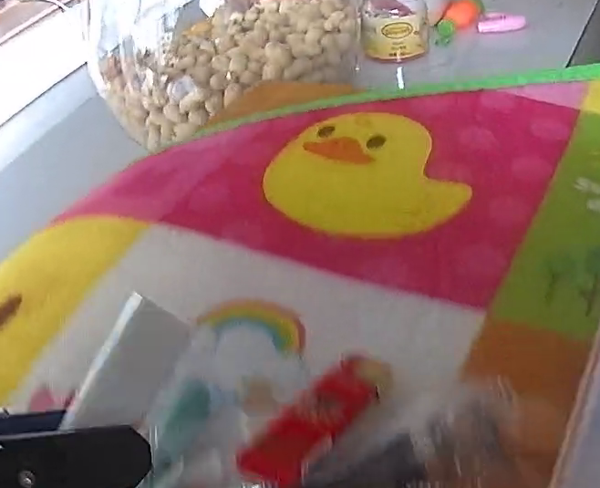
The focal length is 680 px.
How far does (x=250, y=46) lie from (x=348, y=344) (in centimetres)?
41.5

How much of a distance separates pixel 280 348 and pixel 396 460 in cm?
9.6

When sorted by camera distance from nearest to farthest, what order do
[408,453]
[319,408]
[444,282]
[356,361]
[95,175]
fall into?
[408,453]
[319,408]
[356,361]
[444,282]
[95,175]

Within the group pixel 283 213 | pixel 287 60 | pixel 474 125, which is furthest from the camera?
pixel 287 60

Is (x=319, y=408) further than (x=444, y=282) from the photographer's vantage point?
No

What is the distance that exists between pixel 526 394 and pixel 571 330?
0.138 ft

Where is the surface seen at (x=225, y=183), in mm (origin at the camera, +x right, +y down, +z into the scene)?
(-45, -37, 408)

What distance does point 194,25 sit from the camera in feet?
2.031

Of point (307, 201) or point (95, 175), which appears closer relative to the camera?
point (307, 201)

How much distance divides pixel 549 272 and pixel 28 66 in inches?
82.97

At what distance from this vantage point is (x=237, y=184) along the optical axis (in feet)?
1.327

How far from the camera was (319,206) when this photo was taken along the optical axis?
0.378 m

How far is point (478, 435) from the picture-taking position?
0.733ft

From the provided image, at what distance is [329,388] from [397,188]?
155mm

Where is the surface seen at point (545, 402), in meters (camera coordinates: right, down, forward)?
(0.098, 0.062, 0.252)

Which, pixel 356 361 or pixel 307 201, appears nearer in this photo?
pixel 356 361

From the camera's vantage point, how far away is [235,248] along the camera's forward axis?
1.177 feet

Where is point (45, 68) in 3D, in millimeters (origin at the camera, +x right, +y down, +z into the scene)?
(-848, -604, 2099)

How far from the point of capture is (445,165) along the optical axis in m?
0.396

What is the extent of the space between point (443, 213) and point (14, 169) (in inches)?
24.88

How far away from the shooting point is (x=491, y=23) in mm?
866

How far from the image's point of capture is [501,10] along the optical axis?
93.5 cm

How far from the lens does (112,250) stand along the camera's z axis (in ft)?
1.241
